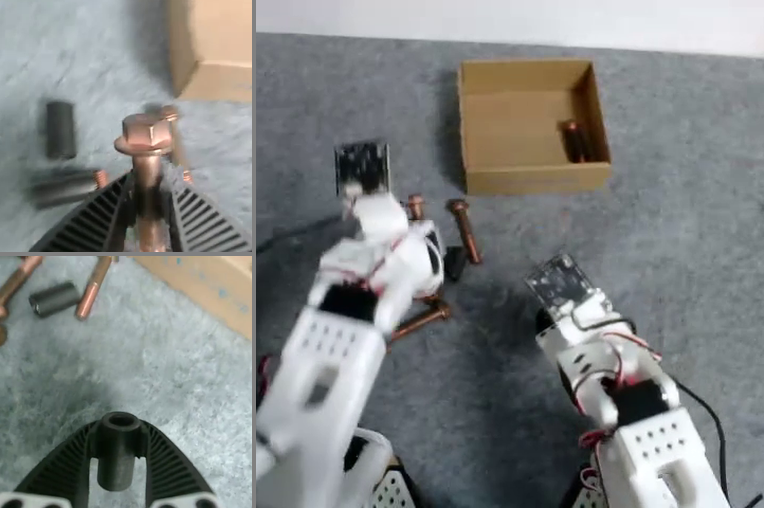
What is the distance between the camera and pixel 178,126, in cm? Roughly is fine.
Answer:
Approx. 23 cm.
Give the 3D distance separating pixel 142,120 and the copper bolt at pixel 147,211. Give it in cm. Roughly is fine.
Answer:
Approx. 3 cm.
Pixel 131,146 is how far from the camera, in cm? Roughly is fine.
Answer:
Approx. 11 cm.
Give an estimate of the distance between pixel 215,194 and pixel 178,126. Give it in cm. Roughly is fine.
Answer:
Approx. 5 cm.
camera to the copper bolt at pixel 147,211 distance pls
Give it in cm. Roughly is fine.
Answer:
Approx. 11 cm.
